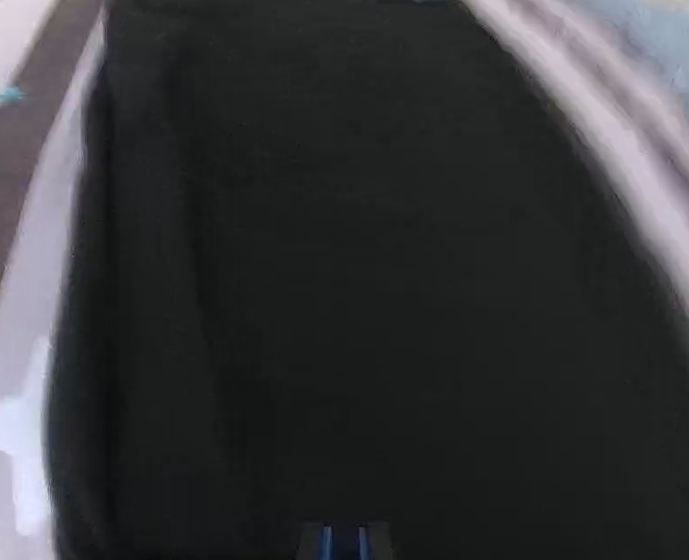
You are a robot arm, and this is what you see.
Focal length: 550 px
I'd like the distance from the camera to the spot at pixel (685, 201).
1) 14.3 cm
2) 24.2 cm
2) 24.2 cm
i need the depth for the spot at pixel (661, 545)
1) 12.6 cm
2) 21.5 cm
1) 12.6 cm
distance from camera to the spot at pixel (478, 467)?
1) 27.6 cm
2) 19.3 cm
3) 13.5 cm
3) 13.5 cm
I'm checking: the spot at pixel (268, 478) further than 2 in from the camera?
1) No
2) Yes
2) Yes
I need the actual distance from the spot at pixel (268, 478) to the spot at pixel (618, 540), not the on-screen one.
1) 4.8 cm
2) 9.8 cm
2) 9.8 cm
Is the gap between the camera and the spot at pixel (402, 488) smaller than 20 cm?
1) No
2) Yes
2) Yes
